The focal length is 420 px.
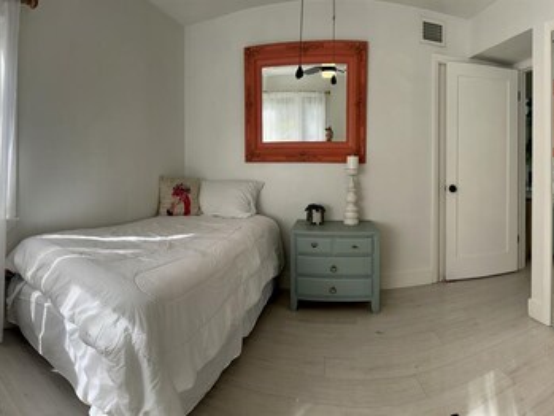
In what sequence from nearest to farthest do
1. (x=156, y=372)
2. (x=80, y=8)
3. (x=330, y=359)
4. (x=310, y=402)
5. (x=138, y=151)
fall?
(x=156, y=372), (x=310, y=402), (x=330, y=359), (x=80, y=8), (x=138, y=151)

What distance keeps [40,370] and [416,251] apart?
9.51 ft

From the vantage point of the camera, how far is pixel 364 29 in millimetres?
3514

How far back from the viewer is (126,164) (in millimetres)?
3184

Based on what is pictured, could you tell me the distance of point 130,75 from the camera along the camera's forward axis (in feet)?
10.5

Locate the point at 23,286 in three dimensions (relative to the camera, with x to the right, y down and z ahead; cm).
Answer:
(-145, 45, 239)

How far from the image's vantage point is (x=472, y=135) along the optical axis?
3723mm

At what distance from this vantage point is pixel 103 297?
1548 millimetres

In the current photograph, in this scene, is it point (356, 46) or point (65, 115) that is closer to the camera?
point (65, 115)

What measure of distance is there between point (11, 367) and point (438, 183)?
3.36m

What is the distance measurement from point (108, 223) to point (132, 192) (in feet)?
1.06

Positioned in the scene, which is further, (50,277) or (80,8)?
(80,8)

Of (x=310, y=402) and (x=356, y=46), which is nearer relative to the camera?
(x=310, y=402)

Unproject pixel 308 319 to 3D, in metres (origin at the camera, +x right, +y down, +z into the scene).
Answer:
(0.22, 0.77, 2.92)

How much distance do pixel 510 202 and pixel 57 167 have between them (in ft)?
12.3

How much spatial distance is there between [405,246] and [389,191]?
501mm

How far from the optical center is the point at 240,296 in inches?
91.0

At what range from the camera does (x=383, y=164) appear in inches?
141

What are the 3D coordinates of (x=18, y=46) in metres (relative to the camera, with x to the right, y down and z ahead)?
(-1.55, -0.96, 2.51)

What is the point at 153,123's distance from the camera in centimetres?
343

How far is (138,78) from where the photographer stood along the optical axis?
3263 mm

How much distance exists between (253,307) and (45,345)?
1141 mm

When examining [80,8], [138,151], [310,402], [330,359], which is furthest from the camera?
[138,151]
